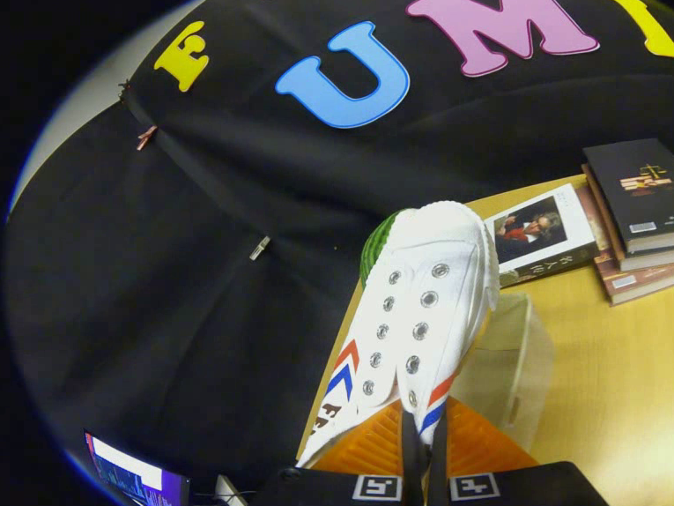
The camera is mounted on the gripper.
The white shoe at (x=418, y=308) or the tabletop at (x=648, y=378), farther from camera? The tabletop
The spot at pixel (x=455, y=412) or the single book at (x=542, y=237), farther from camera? The single book at (x=542, y=237)
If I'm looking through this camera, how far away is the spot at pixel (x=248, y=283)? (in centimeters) ~104.8 centimeters
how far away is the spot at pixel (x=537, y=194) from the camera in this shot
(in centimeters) ~54.7 centimeters
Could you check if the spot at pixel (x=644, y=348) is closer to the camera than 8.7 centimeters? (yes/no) No
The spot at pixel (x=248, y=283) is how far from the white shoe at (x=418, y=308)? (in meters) ~0.990 meters
